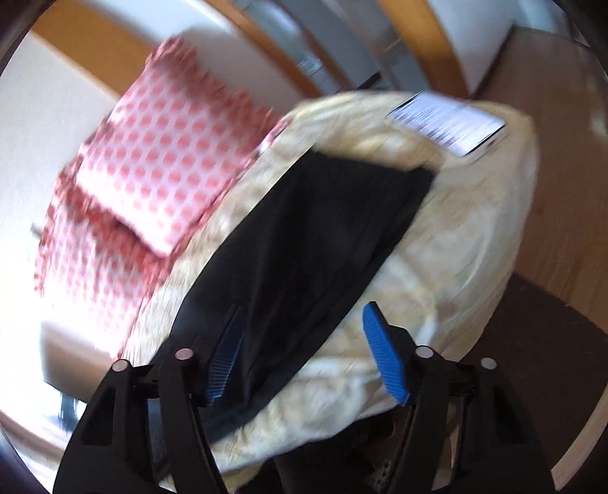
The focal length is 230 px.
camera depth of the surface at [301, 406] (cm)	14.9
direct distance the surface at [467, 82]–the surface at [307, 310] (cm)	168.3
the surface at [334, 250] camera distance (cm)	20.5
estimated 3D distance, the surface at [479, 199] to the surface at [267, 353] (cm)	21.9
the surface at [426, 216] camera depth (cm)	17.1
more distant of the surface at [479, 199] / the surface at [267, 353]	surface at [267, 353]
